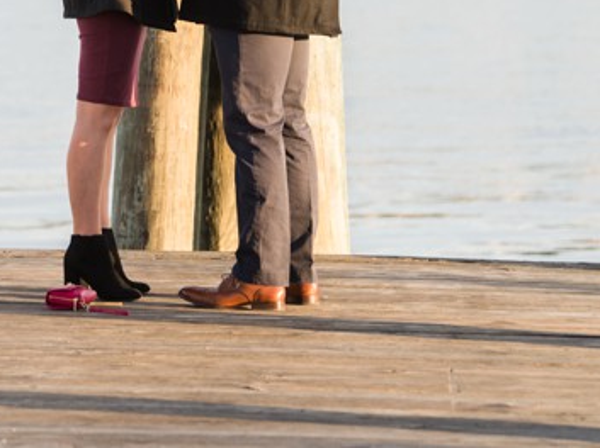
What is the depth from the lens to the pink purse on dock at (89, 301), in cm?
1488.5
